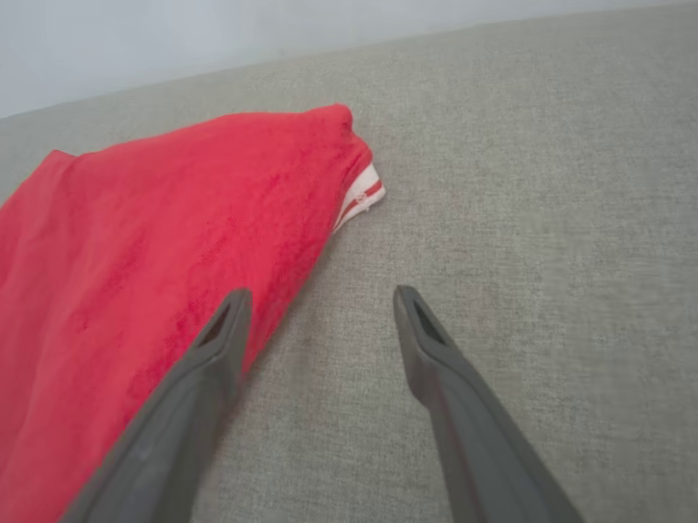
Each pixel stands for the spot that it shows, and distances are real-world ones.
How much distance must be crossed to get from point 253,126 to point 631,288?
0.600 feet

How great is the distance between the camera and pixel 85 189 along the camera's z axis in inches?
7.98

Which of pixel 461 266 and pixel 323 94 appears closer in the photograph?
pixel 461 266

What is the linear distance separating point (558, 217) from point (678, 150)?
0.211 feet

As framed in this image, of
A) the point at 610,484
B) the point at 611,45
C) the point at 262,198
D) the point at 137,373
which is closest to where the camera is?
the point at 610,484

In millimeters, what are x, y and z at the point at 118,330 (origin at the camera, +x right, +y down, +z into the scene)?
(-107, 32, 158)

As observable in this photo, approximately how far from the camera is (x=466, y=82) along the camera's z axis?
0.221 metres

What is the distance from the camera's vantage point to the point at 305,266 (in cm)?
16.1

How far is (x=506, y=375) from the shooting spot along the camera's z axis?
12.9 centimetres

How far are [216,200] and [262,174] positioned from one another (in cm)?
2.6

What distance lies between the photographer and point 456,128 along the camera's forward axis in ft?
0.656

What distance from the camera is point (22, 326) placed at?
7.24 inches

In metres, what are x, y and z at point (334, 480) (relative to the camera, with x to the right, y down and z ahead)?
(-0.005, 0.081, 0.125)

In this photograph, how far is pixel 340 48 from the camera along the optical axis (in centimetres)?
42.8

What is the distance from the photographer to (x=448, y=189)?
0.586ft

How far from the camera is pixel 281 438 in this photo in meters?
0.136

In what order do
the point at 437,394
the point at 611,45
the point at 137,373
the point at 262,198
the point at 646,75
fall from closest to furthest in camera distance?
the point at 437,394
the point at 137,373
the point at 262,198
the point at 646,75
the point at 611,45

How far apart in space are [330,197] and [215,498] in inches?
5.38

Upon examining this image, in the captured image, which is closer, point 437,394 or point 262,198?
point 437,394

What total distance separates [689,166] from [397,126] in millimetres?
137

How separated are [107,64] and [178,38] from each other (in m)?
0.127

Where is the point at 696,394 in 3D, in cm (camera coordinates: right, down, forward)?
(11.5, 4.4, 11.3)

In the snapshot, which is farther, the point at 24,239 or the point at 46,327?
the point at 24,239
